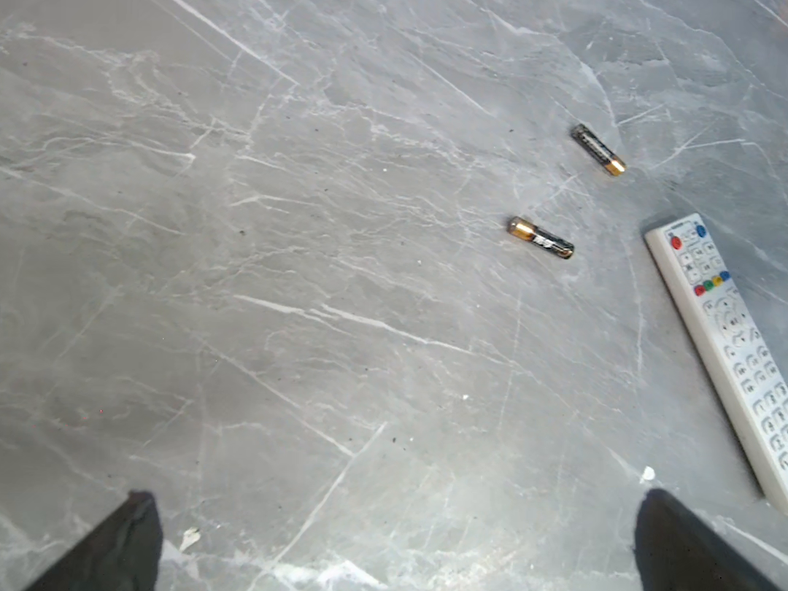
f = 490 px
If the remote were spun around to face directly toward the black-and-gold battery near (519, 225), which side of the picture would it be facing, right or left?
left

A tray lid slides in from the camera's right side. Which is hidden first: the remote or the black-and-gold battery near (519, 225)?
the remote

